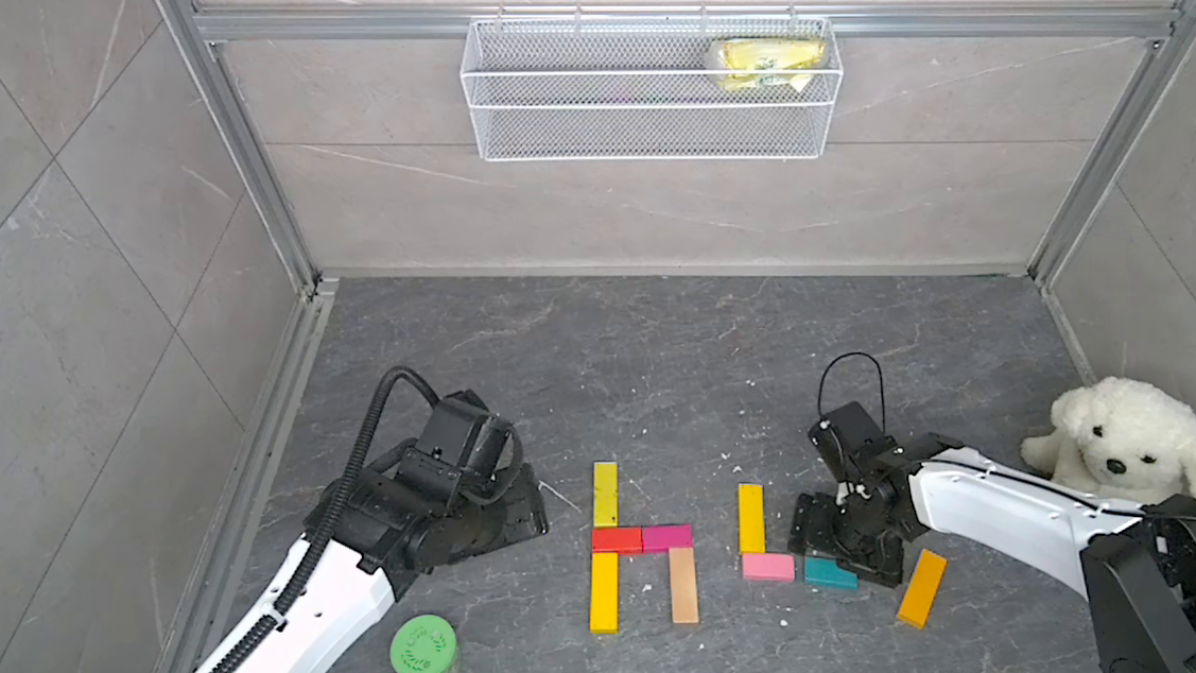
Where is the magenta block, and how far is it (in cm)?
(656, 539), 94.6 cm
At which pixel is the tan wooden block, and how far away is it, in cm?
(682, 591), 88.8 cm
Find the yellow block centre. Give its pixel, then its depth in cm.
(605, 566), 90.7 cm
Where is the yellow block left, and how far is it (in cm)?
(605, 475), 99.3 cm
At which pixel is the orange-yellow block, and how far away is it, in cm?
(921, 599), 89.1 cm
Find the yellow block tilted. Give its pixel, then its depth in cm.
(750, 495), 97.4 cm
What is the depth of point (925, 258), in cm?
126.1
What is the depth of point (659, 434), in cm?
104.7
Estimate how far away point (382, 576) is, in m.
0.500
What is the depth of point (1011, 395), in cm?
109.2
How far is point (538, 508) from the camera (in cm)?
70.3
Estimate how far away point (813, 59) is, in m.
0.864
